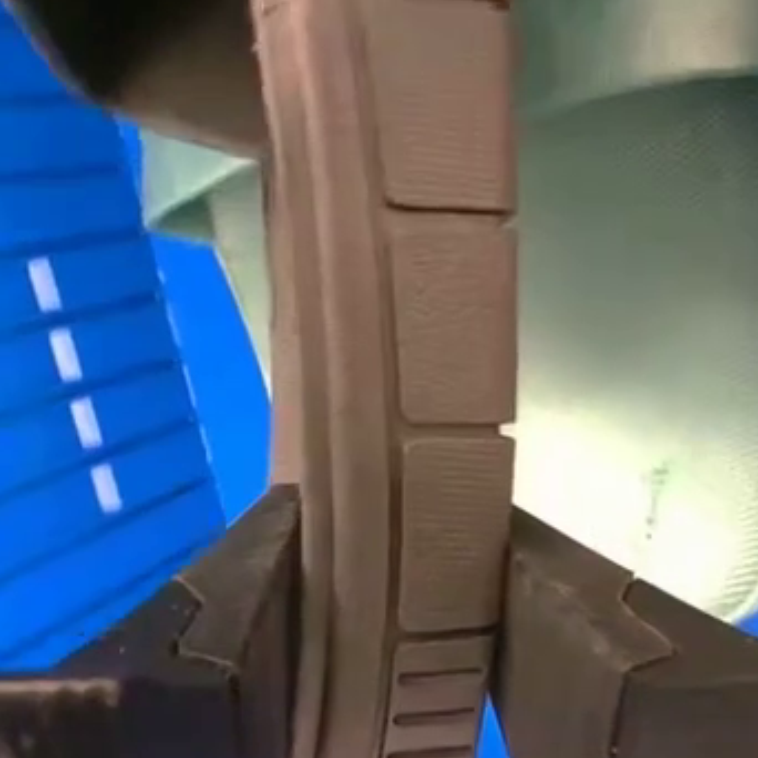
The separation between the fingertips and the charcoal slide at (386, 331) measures 1.6 inches.
